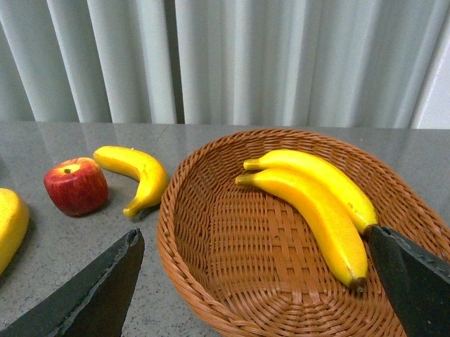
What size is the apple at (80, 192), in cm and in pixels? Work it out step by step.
Real size ≈ 7.2 cm
Opposite edges: (64, 161), (90, 211)
Size in pixels = √((90 − 64)² + (211 − 161)²) = 56 px
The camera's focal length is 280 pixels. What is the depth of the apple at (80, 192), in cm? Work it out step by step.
Distance = focal length × real size / size in pixels = 280 × 7.2 / 56 = 36.0 cm
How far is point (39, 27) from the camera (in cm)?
58.5
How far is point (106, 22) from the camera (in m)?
0.555
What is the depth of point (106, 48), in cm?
57.7
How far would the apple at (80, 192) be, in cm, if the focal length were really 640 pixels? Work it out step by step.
Distance = focal length × real size / size in pixels = 640 × 7.2 / 56 = 82.3 cm
